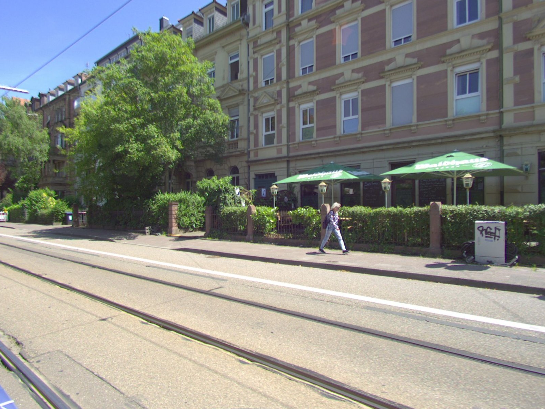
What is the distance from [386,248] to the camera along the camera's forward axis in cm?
1047

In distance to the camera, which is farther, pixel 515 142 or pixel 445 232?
pixel 515 142

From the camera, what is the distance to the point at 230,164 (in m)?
23.3

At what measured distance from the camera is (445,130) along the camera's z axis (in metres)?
15.1

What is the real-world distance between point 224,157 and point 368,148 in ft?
33.3

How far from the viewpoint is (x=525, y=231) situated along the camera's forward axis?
8.80 meters

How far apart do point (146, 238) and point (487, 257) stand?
510 inches

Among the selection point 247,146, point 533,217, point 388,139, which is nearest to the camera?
point 533,217

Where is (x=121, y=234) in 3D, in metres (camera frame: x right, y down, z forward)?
(-7.58, 1.47, 16.52)

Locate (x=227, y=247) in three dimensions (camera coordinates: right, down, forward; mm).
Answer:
(-1522, 1402, 11354)

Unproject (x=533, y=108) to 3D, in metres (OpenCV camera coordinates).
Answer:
(9.61, -3.44, 13.28)

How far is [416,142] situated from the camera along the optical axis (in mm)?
15839

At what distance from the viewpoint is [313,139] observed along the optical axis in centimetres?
1900

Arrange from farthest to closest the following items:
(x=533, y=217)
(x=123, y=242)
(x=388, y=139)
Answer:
(x=388, y=139), (x=123, y=242), (x=533, y=217)

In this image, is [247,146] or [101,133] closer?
[101,133]

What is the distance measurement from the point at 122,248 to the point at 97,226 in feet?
38.5

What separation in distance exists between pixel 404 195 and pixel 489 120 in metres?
4.40

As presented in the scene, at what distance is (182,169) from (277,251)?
18.0m

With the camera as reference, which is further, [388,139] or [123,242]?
[388,139]

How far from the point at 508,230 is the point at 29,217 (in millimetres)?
37971

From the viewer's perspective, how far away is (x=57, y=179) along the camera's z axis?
3963 cm

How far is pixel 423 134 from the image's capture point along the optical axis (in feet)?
51.4

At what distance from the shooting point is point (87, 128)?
2113 cm
